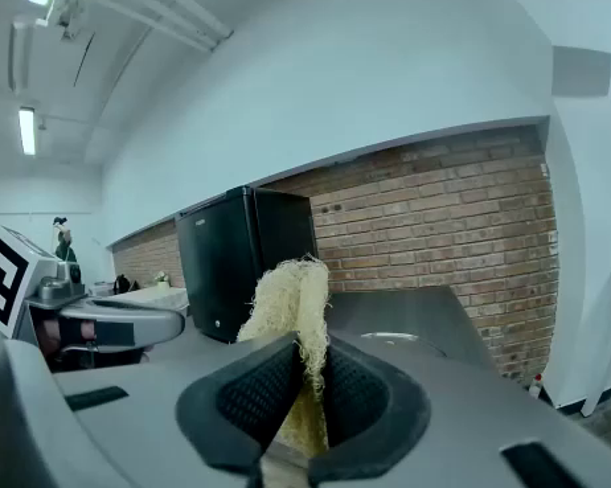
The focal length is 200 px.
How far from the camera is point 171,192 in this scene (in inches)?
57.57

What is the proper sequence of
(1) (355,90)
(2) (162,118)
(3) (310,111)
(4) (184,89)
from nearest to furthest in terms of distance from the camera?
1. (1) (355,90)
2. (3) (310,111)
3. (4) (184,89)
4. (2) (162,118)

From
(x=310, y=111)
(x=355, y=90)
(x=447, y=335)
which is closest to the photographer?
(x=447, y=335)

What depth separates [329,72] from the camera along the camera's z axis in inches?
31.30

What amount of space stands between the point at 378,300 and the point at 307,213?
48.0 centimetres

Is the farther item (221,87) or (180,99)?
(180,99)

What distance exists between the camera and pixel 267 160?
100.2 cm

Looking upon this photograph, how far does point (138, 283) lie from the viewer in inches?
90.79

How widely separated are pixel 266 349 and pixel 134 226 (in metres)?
2.700

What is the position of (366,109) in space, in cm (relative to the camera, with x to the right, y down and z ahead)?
(27.1, -59.5, 75.1)

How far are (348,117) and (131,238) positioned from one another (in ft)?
9.998

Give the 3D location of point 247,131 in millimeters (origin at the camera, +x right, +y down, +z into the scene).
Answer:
(-341, -653, 1044)

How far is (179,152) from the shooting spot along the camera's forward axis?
4.515ft

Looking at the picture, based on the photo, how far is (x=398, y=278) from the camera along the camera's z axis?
89.9 centimetres

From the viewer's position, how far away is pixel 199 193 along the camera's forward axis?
128.8 cm

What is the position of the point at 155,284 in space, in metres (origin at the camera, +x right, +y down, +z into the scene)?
(-1.731, 0.494, 2.003)

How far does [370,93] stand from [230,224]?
0.820 m

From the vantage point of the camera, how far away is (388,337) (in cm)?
51.9

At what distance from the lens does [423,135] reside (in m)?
0.688

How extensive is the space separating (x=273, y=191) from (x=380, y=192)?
54.7 centimetres

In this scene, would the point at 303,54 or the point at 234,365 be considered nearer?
the point at 234,365

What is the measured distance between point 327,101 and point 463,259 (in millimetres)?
979

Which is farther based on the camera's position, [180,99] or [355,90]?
[180,99]
